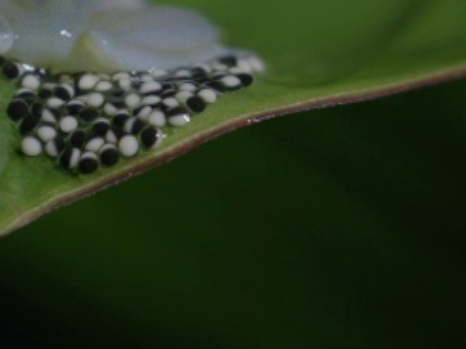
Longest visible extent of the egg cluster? 0.016 m
